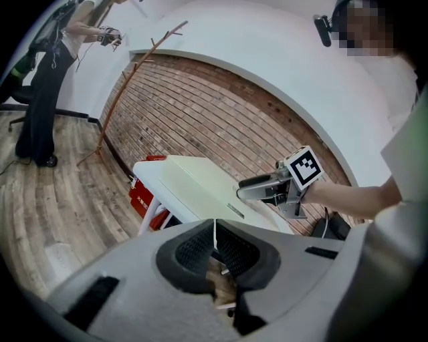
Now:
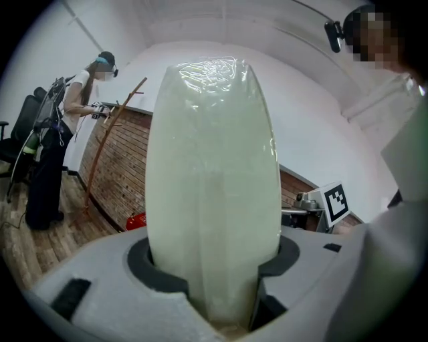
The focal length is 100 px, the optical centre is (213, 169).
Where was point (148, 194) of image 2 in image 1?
moved
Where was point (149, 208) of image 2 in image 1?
moved
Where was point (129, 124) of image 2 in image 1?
[160, 67]
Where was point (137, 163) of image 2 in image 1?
[163, 104]
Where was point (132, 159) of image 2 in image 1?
[157, 101]
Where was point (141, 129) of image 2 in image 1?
[173, 72]
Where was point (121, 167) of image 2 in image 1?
[144, 109]
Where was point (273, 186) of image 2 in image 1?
moved
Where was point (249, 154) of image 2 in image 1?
out of view
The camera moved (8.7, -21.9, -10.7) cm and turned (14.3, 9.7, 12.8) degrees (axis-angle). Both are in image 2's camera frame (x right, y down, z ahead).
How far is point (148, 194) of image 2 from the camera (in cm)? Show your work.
Same point in image 1: it moved, so can't triangulate
Estimated depth ≈ 6.1 cm
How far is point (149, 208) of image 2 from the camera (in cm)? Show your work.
Same point in image 1: it moved, so can't triangulate
Estimated depth ≈ 6.0 cm
